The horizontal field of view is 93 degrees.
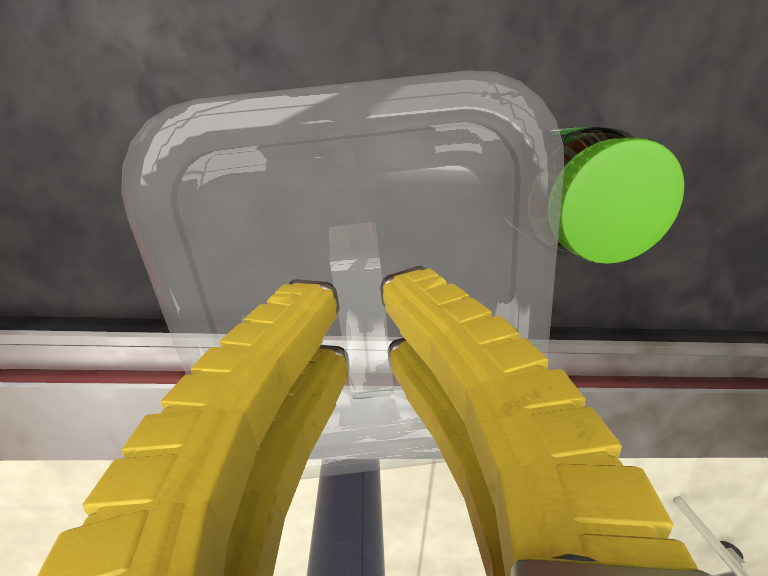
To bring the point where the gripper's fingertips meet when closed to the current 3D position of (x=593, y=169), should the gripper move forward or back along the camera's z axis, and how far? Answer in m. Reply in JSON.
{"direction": "forward", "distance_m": 0.063}

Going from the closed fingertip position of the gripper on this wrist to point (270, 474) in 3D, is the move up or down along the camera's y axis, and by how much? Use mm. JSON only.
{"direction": "down", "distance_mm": 36}

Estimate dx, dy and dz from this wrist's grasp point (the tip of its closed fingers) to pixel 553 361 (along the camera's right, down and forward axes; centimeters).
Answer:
(19.2, 6.4, 25.3)

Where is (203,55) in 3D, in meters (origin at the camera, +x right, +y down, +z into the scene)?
(-0.131, -0.169, 0.267)

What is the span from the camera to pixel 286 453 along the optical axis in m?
0.108

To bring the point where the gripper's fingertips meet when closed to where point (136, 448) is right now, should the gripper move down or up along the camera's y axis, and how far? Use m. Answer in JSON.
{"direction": "down", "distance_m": 0.017}

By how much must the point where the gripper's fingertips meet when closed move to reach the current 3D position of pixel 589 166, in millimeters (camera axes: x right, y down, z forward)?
(124, -85, 62)

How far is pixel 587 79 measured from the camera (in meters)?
0.285

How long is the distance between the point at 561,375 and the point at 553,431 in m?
0.016

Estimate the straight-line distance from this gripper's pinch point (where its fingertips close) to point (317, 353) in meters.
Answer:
0.021

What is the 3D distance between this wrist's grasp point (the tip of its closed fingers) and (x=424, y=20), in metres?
0.244

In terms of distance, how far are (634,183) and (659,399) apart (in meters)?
0.301

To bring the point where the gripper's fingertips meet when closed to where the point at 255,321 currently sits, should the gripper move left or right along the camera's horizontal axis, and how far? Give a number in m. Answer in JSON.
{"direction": "left", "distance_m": 0.032}

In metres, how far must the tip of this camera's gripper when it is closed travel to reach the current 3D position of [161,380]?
0.317

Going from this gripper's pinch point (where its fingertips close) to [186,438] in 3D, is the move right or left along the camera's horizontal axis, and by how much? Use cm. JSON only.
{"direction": "left", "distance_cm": 3.3}

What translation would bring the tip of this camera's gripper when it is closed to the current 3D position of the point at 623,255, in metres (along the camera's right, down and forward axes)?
(0.157, -0.036, 0.084)

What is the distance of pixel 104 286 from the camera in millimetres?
329

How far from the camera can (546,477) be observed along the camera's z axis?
62mm

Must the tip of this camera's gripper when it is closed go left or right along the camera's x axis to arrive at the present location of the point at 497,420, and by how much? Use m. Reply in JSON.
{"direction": "right", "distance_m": 0.031}

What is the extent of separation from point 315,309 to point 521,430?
7.3cm
